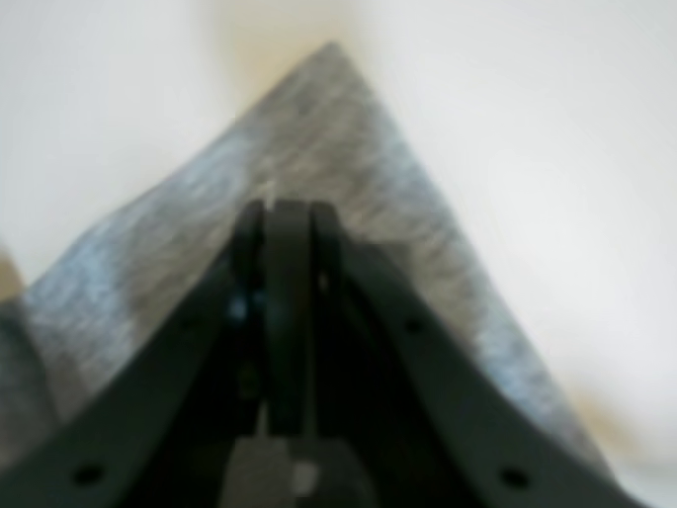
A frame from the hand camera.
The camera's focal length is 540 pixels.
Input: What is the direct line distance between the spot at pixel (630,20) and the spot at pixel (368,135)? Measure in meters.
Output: 0.054 m.
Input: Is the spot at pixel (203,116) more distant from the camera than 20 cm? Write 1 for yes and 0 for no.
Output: 0
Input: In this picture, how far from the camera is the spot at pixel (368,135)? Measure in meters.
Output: 0.119 m.
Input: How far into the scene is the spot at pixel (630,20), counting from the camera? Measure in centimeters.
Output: 11.2 cm.
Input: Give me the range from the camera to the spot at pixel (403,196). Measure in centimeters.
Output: 11.7 cm.
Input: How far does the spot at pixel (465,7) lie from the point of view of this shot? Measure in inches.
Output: 4.6 in.
